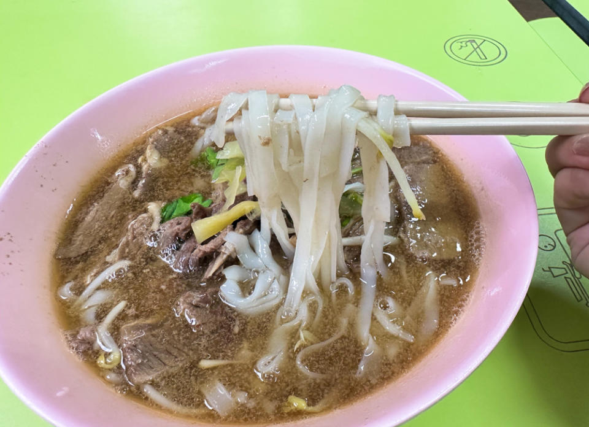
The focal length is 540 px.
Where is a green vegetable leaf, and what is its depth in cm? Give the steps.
Pixel: (183, 206)
Opposite edges: (161, 214), (210, 199)
Span in the image = sqrt((210 - 161)^2 + (214 - 199)^2) = 51 px
True span: about 2.2 cm
Distance = focal length * true span / span in the image = 540 * 2.2 / 51 = 23.3 cm
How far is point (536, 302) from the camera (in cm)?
20.3
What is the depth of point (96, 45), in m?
0.324
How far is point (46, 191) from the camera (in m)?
0.216
